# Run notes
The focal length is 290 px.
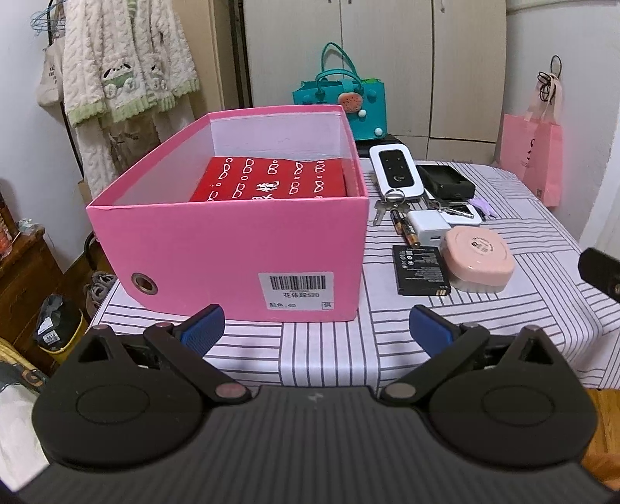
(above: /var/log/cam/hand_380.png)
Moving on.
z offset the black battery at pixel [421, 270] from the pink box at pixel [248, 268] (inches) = 2.8
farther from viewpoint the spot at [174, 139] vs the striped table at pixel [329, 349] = spot at [174, 139]
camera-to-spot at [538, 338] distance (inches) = 2.8
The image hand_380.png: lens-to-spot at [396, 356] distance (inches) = 7.7
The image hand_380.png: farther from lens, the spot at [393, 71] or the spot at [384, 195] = spot at [393, 71]
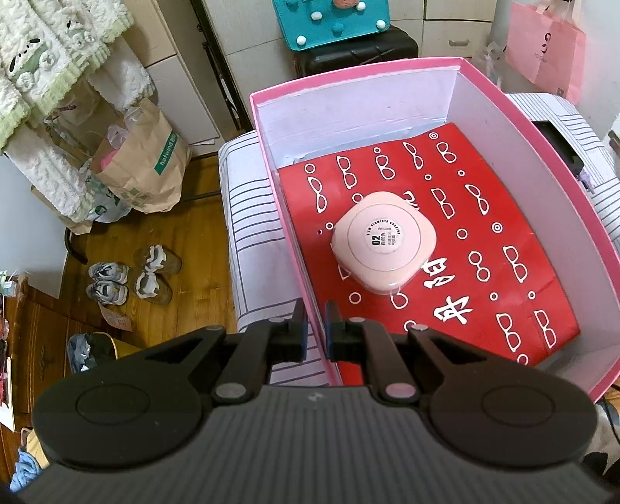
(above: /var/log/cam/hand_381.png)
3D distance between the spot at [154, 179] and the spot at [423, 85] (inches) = 34.8
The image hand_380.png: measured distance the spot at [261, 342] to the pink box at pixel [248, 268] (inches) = 2.5
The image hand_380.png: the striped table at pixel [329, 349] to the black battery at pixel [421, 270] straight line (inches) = 4.6
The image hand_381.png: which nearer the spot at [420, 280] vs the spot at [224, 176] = spot at [420, 280]
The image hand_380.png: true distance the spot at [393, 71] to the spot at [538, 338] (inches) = 44.2
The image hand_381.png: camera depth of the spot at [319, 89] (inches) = 8.7
